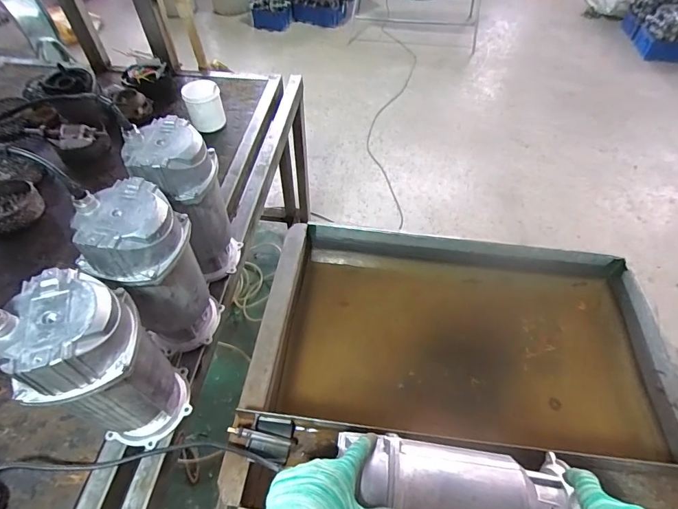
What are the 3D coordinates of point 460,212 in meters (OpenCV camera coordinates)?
(0.637, -0.222, 2.072)

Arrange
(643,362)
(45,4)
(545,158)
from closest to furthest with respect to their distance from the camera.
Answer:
(643,362)
(45,4)
(545,158)

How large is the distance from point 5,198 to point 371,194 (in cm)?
154.5

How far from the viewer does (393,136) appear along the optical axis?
2469mm

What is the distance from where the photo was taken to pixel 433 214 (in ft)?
6.729

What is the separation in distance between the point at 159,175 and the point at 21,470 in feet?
1.580

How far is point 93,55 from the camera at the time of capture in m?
1.241

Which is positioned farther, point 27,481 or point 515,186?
point 515,186

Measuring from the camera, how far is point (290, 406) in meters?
0.806

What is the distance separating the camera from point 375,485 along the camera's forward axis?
1.531ft

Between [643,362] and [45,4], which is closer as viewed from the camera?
[643,362]

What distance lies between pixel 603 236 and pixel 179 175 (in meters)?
2.041

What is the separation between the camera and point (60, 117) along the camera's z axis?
1.060 m

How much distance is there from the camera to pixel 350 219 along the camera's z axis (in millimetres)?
2007

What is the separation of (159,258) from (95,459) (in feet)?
1.142

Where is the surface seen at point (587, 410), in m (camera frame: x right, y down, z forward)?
(0.497, 0.312, 0.791)

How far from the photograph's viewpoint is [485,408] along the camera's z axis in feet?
2.771

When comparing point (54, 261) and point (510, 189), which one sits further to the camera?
point (510, 189)

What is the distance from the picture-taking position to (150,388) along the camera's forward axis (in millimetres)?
523

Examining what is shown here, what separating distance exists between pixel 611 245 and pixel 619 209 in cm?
32.4

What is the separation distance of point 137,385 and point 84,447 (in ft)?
0.780

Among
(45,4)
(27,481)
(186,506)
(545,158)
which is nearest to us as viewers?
(27,481)

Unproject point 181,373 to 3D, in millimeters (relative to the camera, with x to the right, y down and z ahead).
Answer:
(-263, 198, 663)
